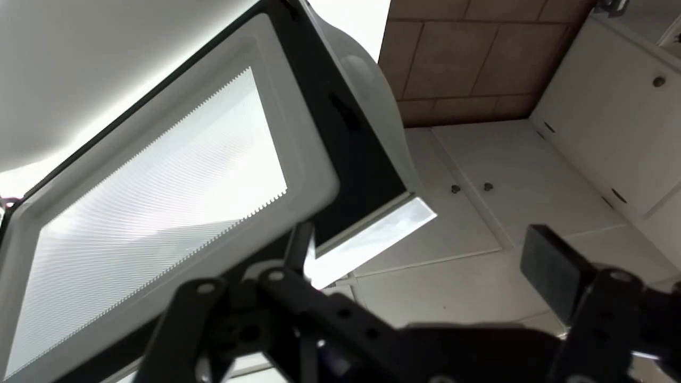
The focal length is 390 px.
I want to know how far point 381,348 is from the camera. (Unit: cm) Roughly 8 cm.
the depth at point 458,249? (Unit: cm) About 139 cm.
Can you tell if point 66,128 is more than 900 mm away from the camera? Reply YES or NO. NO
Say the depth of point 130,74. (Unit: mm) It's about 405 mm away.
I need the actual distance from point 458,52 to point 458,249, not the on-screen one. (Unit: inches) My estimate is 30 in.
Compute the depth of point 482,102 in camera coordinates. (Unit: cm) That's 174 cm.
